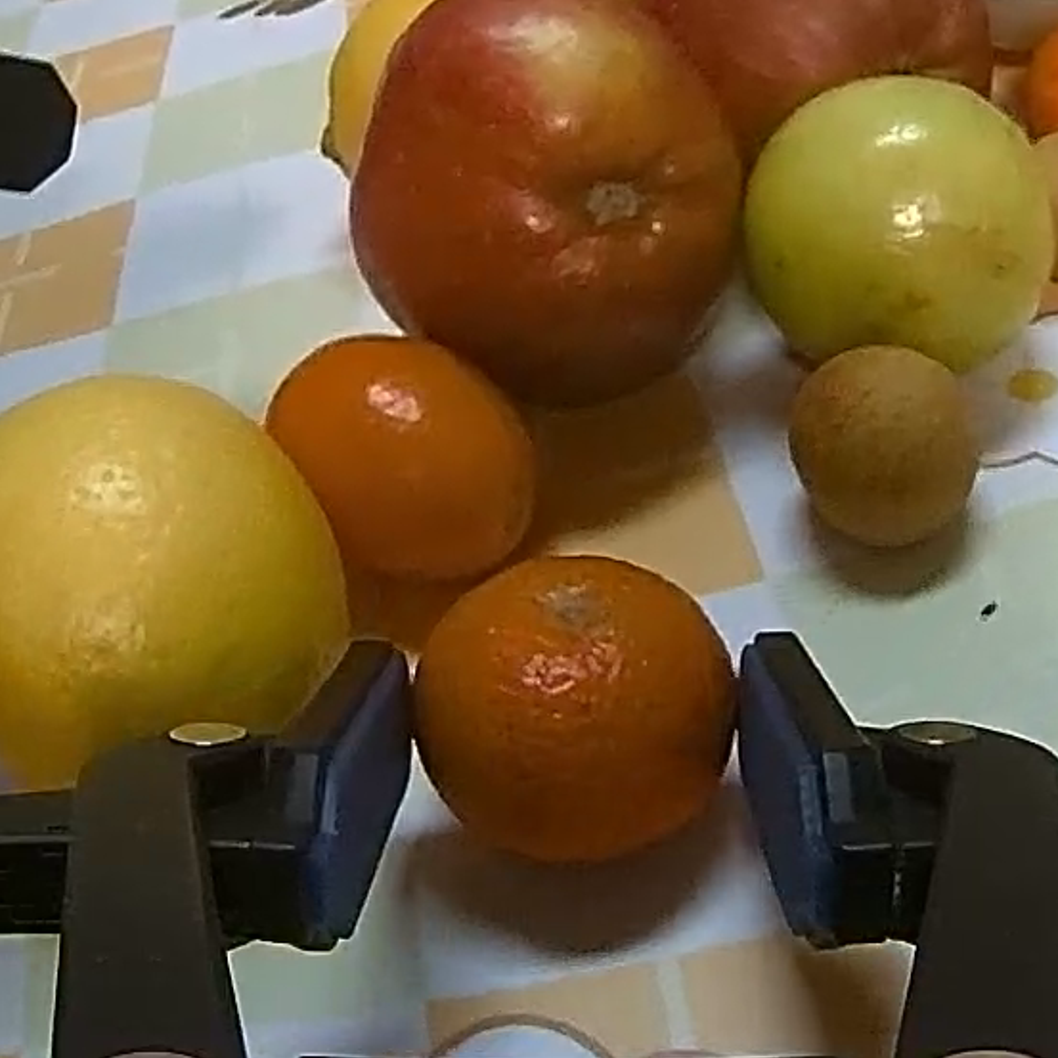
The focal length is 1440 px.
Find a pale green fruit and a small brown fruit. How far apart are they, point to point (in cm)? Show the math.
Pale green fruit: pixel (900, 224), depth ≈ 19.9 cm
Small brown fruit: pixel (881, 444), depth ≈ 18.6 cm
Gap across the image ≈ 3.1 cm
Depth gap = 19.9 - 18.6 = 1.3 cm
Straight-line distance = √(gap across the image² + depth gap²) = √(3.1² + 1.3²) = 3.4 cm
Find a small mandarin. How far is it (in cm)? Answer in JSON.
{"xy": [574, 706], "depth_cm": 12.9}
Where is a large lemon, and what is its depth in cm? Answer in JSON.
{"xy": [134, 578], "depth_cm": 15.5}
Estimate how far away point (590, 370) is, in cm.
20.9
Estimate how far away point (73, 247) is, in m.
0.323
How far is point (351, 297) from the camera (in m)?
0.280
